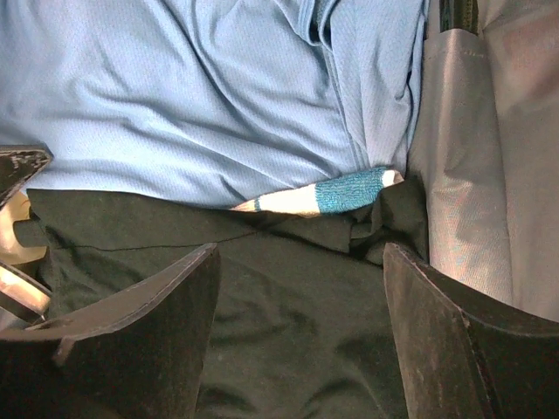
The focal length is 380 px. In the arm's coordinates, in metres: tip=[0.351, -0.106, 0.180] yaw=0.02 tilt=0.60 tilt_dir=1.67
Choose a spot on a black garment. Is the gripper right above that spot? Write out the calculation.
Black garment: pixel (286, 314)
Going straight down, the gripper lands at: (303, 193)
Offset right in the image ~ -0.014 m
Offset up in the image ~ -0.091 m
Image right, in the arm's axes = (cos(yaw), sin(yaw)) = (cos(0.02), sin(0.02)) = (1.000, 0.020)
Image up, in the arm's axes = (-sin(yaw), cos(yaw)) = (-0.020, 1.000)
Move = offset right * image right + offset up * image up = -0.014 * (1.000, 0.020) + (-0.091) * (-0.020, 1.000) = (-0.012, -0.091) m
Target = tip + move = (0.351, -0.106) + (-0.012, -0.091) = (0.339, -0.197) m
Distance to move = sqrt((-0.012)**2 + (-0.091)**2) = 0.092 m
Lined up (within 0.02 m)? 0.092 >= 0.02, so no
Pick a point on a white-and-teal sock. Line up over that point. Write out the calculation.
White-and-teal sock: pixel (328, 195)
Going straight down, the gripper lands at: (303, 193)
Offset right in the image ~ 0.016 m
Offset up in the image ~ 0.000 m
Image right, in the arm's axes = (cos(yaw), sin(yaw)) = (cos(0.02), sin(0.02)) = (1.000, 0.020)
Image up, in the arm's axes = (-sin(yaw), cos(yaw)) = (-0.020, 1.000)
Move = offset right * image right + offset up * image up = 0.016 * (1.000, 0.020) + 0.000 * (-0.020, 1.000) = (0.016, 0.000) m
Target = tip + move = (0.351, -0.106) + (0.016, 0.000) = (0.367, -0.106) m
Distance to move = sqrt(0.016**2 + 0.000**2) = 0.016 m
Already lined up (within 0.02 m)? 0.016 < 0.02, so yes
